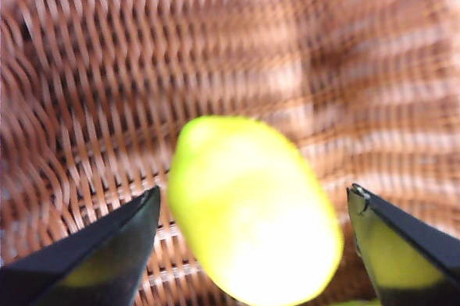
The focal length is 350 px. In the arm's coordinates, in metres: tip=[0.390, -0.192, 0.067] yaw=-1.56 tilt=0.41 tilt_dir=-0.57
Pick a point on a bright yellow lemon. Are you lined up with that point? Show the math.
Bright yellow lemon: at (254, 211)
Where the gripper would land: (255, 197)
Error right in the image ≈ -0.003 m
Error up in the image ≈ -0.002 m
Image right, in the arm's axes = (cos(yaw), sin(yaw)) = (cos(-1.56), sin(-1.56)) = (0.011, -1.000)
Image up, in the arm's axes = (-sin(yaw), cos(yaw)) = (1.000, 0.011)
Move = error right × image right + error up × image up = -0.003 × (0.011, -1.000) + (-0.002) × (1.000, 0.011) = (-0.002, 0.003) m
Target = tip + move = (0.390, -0.192) + (-0.002, 0.003) = (0.388, -0.189) m
Length of the move = √((-0.002)² + 0.003²) = 0.004 m
Lined up (within 0.02 m)? 0.004 < 0.02, so yes
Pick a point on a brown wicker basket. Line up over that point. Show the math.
Brown wicker basket: at (328, 63)
Where the gripper would land: (255, 197)
Error right in the image ≈ 0.049 m
Error up in the image ≈ 0.057 m
Image right, in the arm's axes = (cos(yaw), sin(yaw)) = (cos(-1.56), sin(-1.56)) = (0.011, -1.000)
Image up, in the arm's axes = (-sin(yaw), cos(yaw)) = (1.000, 0.011)
Move = error right × image right + error up × image up = 0.049 × (0.011, -1.000) + 0.057 × (1.000, 0.011) = (0.058, -0.048) m
Target = tip + move = (0.390, -0.192) + (0.058, -0.048) = (0.448, -0.240) m
Length of the move = √(0.058² + (-0.048)²) = 0.075 m
Already lined up (within 0.02 m)? 0.075 ≥ 0.02, so no
